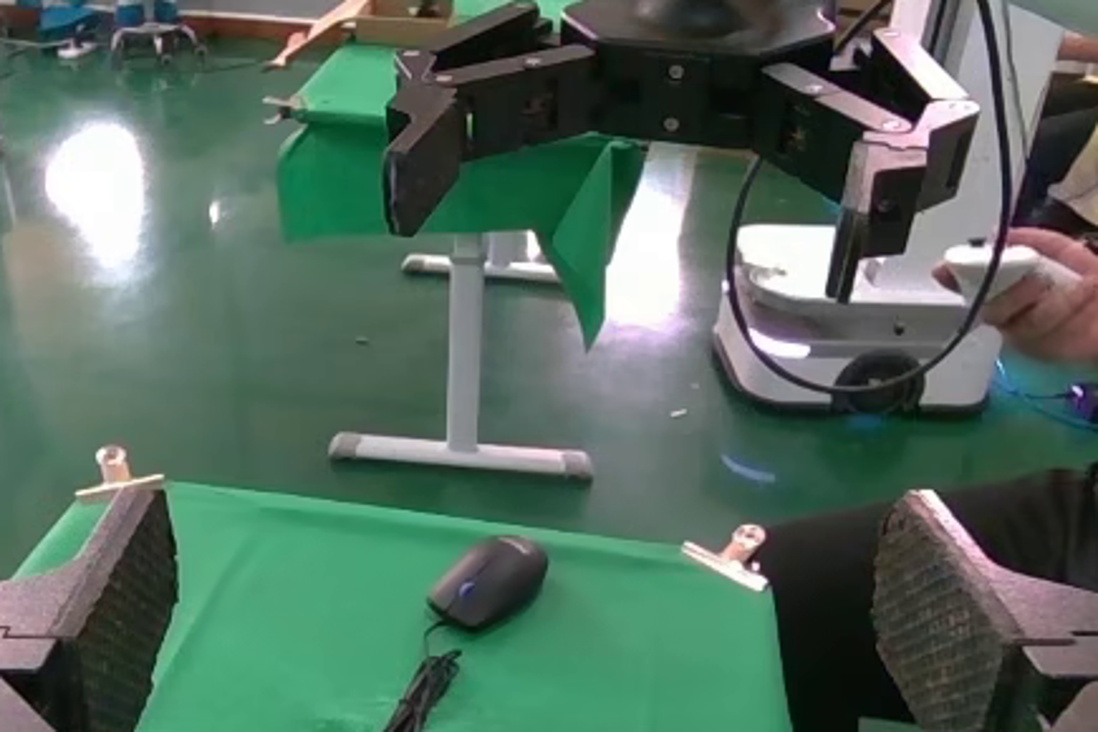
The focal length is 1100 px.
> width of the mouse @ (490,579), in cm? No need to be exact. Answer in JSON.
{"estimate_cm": 6}
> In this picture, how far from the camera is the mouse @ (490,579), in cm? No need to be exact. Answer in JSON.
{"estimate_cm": 84}
